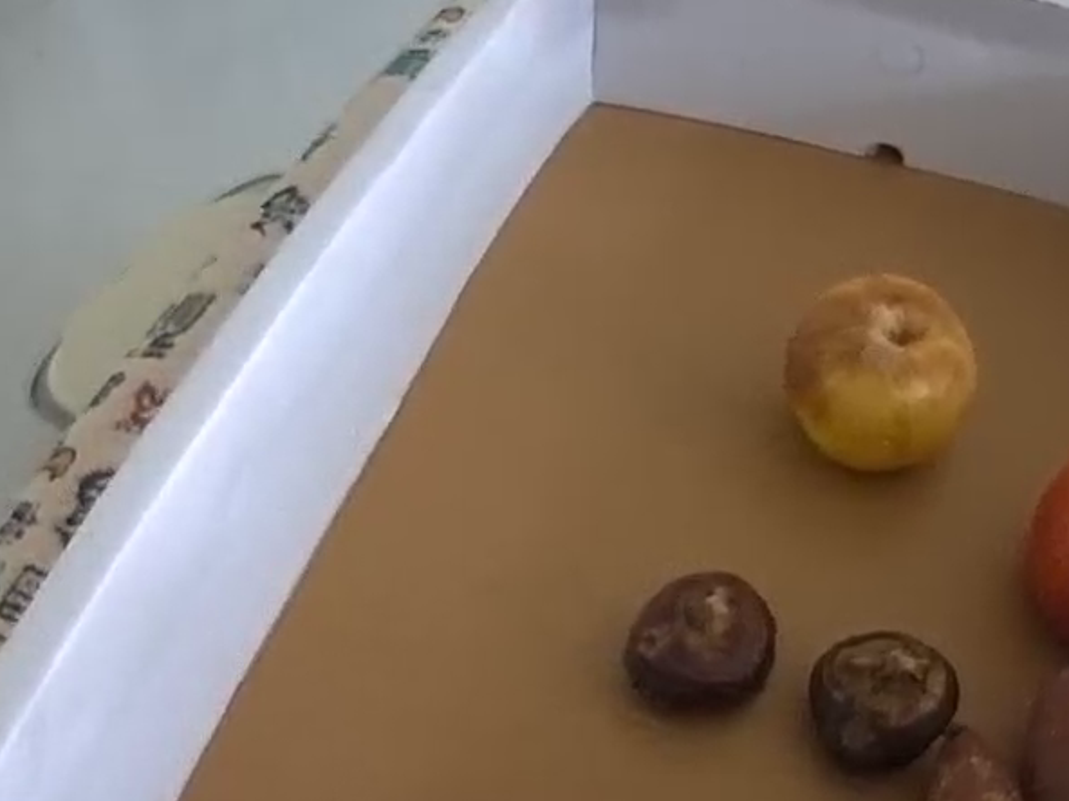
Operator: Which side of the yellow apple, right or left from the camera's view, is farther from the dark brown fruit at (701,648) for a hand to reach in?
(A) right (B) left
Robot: (A)
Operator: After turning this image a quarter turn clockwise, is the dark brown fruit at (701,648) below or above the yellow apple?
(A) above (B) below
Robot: (A)
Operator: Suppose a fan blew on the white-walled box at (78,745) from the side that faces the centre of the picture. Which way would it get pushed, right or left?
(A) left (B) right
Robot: (A)
